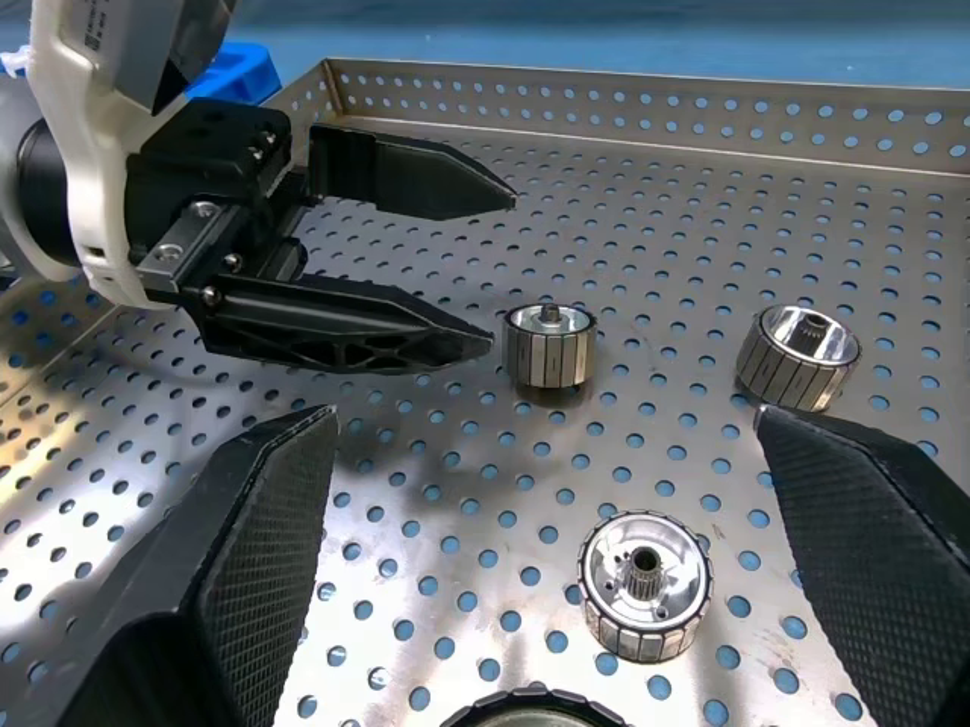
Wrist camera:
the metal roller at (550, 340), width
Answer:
Just about 3.2 centimetres.
